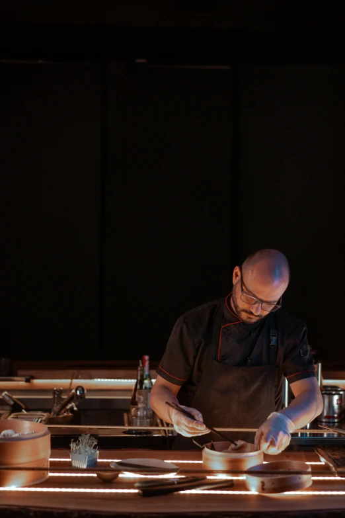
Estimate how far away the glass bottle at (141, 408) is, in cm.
389.3
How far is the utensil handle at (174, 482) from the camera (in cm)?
209.4
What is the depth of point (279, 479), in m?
2.061
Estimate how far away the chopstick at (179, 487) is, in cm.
206.8
